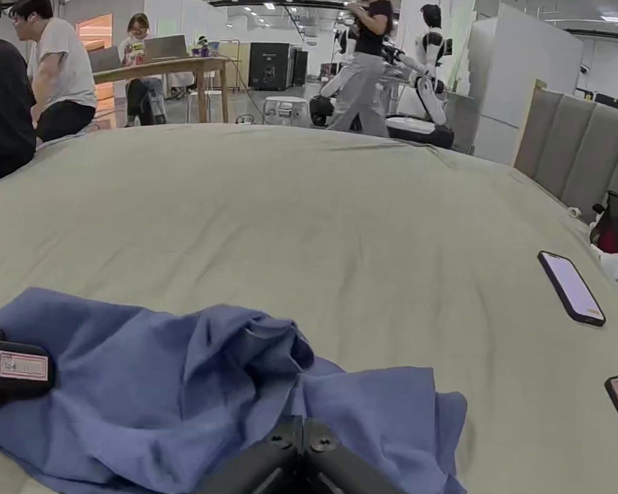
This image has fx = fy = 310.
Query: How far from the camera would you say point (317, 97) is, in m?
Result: The camera is 3.462 metres from point (317, 97).
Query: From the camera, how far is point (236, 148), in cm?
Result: 73.3 centimetres.
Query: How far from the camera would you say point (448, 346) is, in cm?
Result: Point (448, 346) sits about 25.4 centimetres away.
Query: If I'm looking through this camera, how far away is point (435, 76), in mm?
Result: Depth: 2452 millimetres.
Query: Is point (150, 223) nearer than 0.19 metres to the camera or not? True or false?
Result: false
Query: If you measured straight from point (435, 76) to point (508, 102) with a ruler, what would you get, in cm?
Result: roughly 76.5 centimetres
